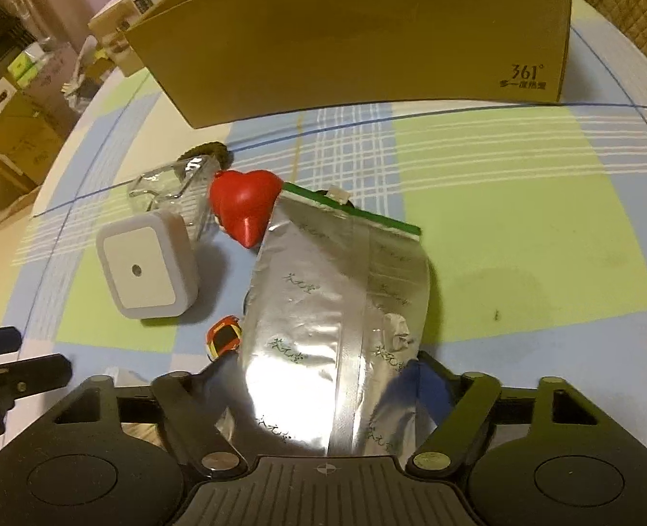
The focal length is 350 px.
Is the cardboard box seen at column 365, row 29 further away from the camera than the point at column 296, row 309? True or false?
true
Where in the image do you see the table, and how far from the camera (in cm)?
column 520, row 236, 17.9 cm
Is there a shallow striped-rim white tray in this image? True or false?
false
